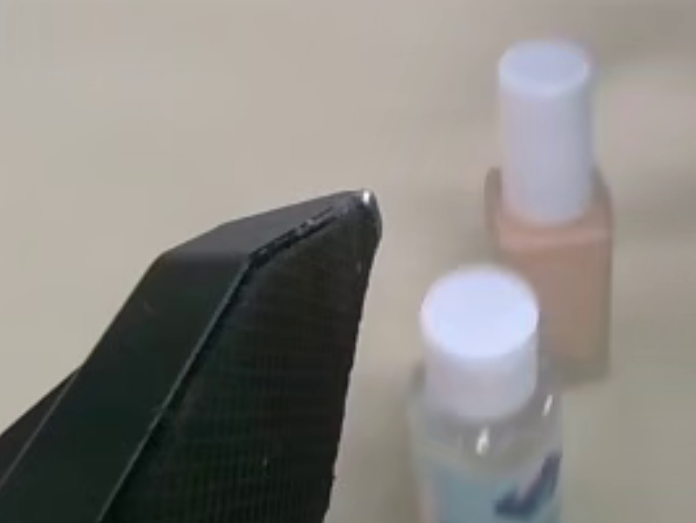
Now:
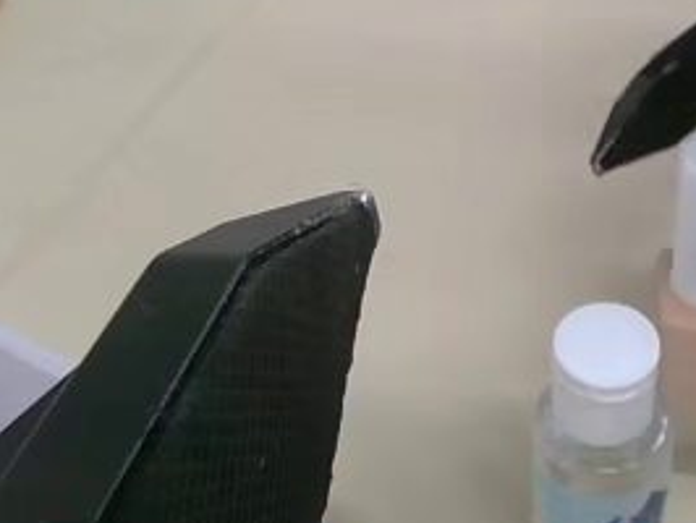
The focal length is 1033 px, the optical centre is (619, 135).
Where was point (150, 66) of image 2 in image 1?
out of view
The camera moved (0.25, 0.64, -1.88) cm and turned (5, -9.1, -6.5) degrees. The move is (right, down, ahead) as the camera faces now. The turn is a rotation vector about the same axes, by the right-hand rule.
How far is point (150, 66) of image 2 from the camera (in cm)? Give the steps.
Match in image 1: out of view, so can't triangulate
Depth by eye ≈ 50.7 cm
